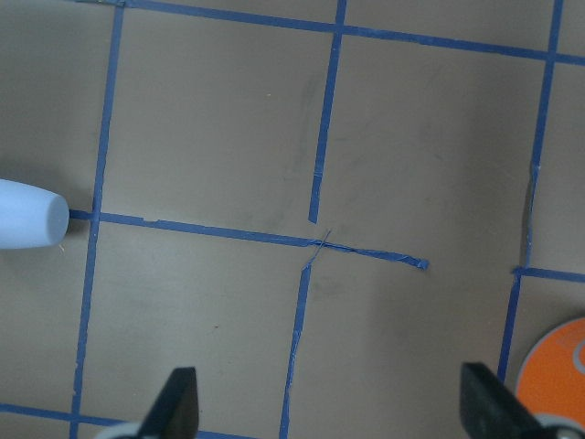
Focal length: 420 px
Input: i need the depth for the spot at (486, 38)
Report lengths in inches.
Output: 18.2 in
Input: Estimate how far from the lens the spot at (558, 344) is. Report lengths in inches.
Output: 18.4 in
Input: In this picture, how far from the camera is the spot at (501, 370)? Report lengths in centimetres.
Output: 48.1 cm
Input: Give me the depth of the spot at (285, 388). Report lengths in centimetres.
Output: 48.7 cm
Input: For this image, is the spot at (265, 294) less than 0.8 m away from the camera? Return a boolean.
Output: true
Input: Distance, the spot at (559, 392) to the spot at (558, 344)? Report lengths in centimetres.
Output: 5.5 cm
